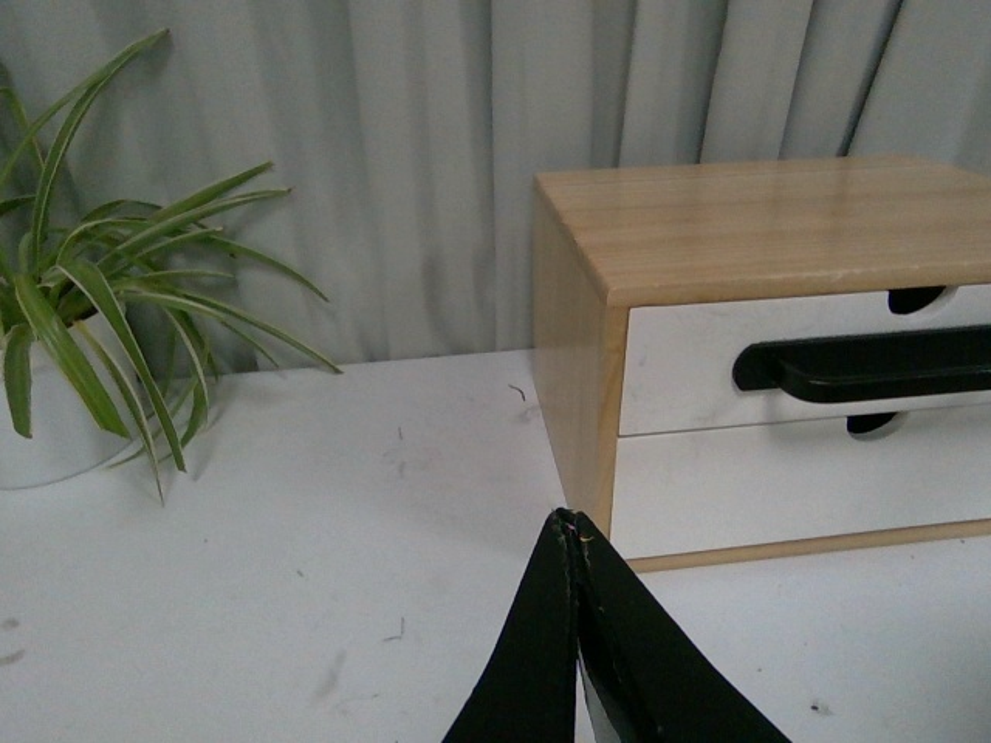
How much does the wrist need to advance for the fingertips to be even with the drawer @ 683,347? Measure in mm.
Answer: ~208 mm
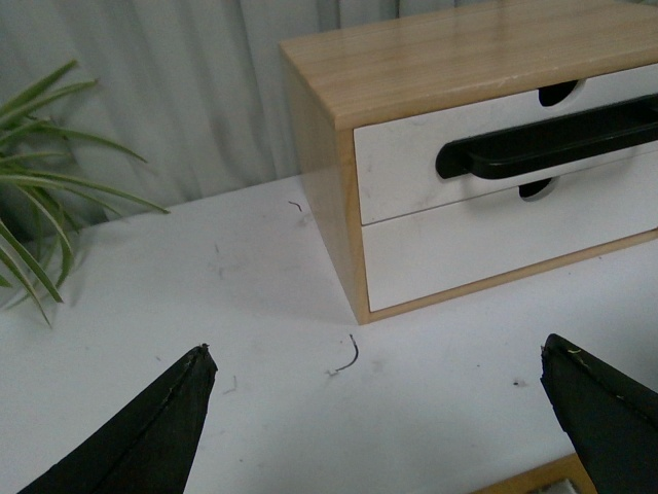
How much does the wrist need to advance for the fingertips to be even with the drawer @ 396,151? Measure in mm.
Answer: ~206 mm
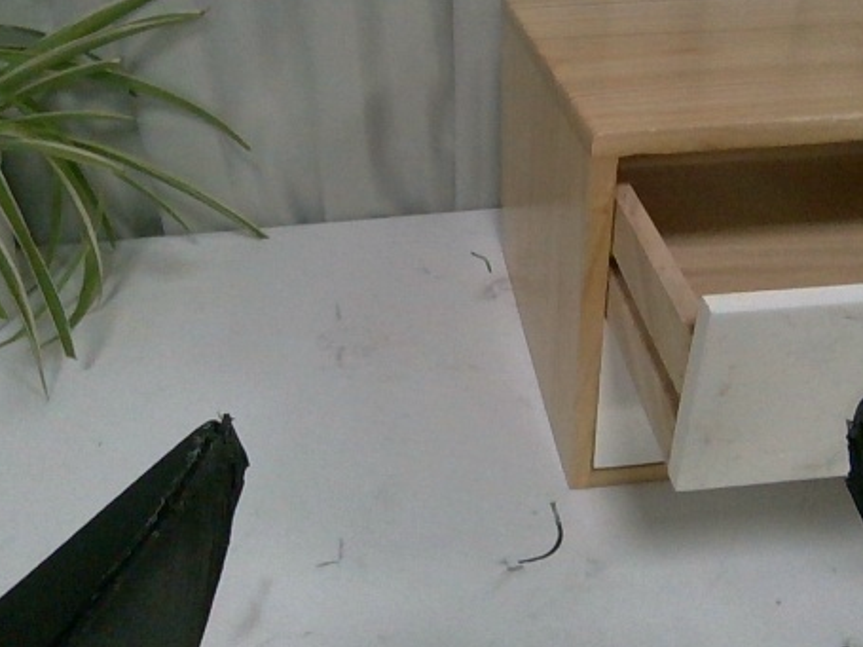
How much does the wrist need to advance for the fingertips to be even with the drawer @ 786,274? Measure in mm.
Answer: ~207 mm
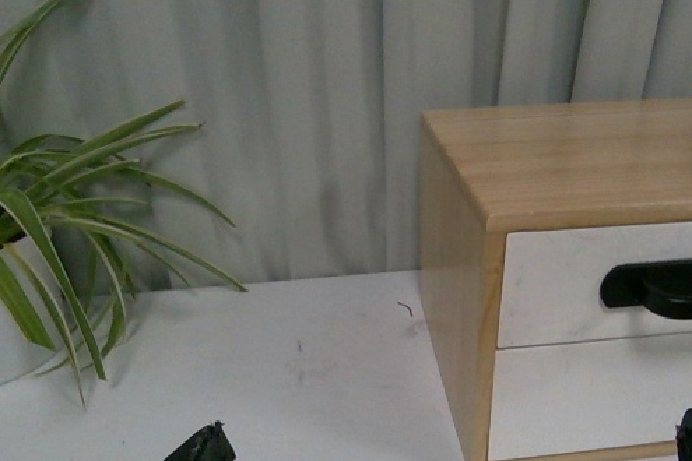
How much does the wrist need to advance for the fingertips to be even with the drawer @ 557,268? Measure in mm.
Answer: ~208 mm
